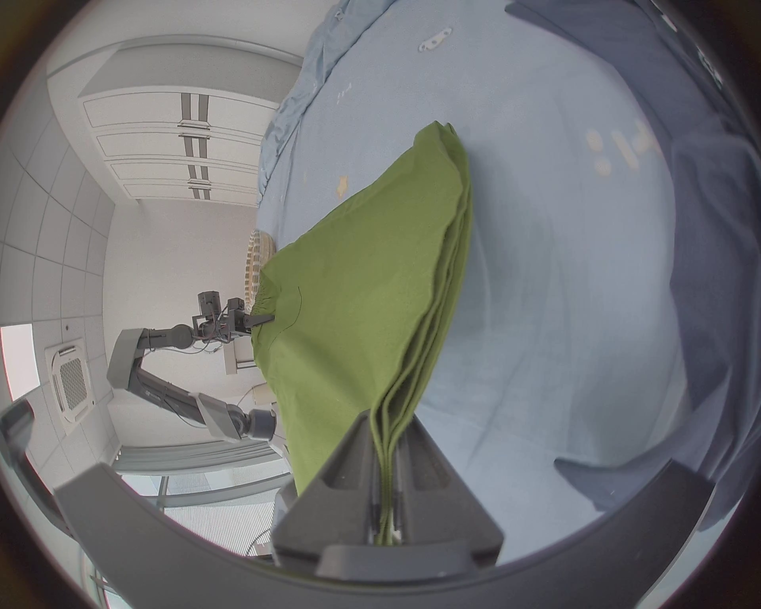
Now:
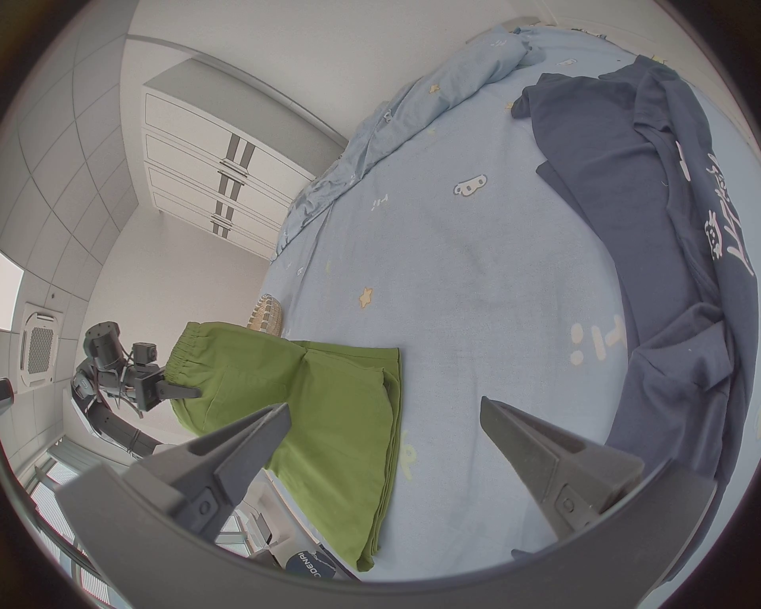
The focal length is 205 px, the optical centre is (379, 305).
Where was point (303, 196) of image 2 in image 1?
[272, 125]
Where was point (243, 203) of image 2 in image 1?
[215, 158]
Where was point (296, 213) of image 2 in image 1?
[267, 144]
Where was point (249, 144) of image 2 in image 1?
[201, 96]
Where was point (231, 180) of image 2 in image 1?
[195, 138]
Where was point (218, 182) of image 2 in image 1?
[183, 145]
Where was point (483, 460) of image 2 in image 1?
[500, 325]
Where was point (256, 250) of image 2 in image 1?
[243, 202]
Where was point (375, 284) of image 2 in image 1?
[349, 168]
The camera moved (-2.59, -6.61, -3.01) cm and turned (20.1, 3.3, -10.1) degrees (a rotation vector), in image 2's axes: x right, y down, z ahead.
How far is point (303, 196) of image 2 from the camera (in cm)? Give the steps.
Same point in image 1: (272, 125)
Lens distortion: too large to triangulate
Depth by eye ~ 96.2 cm
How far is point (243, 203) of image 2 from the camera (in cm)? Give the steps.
Same point in image 1: (215, 158)
Lens distortion: too large to triangulate
Depth by eye ~ 149.9 cm
